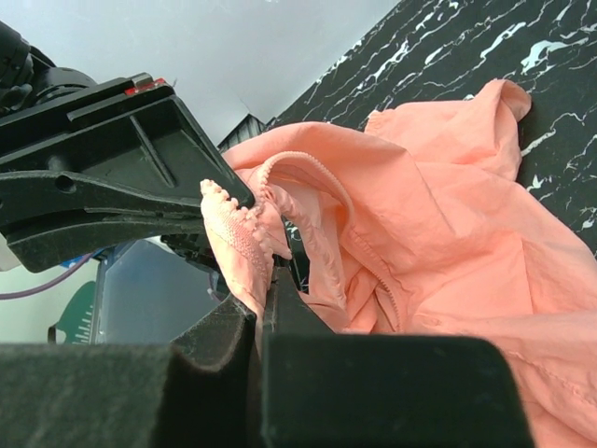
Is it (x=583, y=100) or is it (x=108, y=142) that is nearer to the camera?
(x=108, y=142)

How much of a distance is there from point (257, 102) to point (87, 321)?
39.90 inches

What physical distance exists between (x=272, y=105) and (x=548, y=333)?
24.95 inches

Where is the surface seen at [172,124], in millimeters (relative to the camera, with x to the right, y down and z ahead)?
(-62, -49, 197)

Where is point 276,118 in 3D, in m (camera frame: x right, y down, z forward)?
(-0.039, -0.185, 0.708)

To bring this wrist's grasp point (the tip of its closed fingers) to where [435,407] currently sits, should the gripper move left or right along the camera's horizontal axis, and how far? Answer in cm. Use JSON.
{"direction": "right", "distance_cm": 2.2}

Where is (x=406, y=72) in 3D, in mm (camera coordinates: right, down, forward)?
(141, -199, 535)

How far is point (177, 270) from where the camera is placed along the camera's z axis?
0.74 meters

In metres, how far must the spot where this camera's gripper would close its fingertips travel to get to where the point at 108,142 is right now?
0.10

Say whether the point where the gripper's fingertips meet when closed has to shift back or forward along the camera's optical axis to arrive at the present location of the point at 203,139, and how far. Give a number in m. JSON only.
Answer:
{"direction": "forward", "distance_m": 0.035}

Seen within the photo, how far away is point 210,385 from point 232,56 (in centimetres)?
70.9

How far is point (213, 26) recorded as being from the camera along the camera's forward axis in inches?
25.10

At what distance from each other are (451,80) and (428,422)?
51.2cm

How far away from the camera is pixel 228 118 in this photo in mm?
766

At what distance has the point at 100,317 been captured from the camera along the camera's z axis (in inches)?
35.20

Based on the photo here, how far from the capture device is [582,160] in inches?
13.69

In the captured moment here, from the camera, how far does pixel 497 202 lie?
35.7 centimetres

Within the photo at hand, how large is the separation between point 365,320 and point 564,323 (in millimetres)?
188

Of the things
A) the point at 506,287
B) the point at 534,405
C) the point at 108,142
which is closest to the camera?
the point at 108,142

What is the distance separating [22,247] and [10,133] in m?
0.05

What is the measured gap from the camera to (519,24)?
1.461 feet

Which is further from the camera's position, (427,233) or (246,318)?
(427,233)

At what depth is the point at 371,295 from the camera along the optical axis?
0.40 meters

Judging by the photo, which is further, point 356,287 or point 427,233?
point 356,287

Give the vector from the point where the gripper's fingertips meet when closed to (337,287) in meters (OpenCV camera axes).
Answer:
(0.036, 0.022, 0.111)

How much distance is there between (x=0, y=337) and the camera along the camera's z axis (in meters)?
2.00

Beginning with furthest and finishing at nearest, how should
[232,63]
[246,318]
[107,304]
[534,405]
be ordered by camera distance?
[107,304], [232,63], [534,405], [246,318]
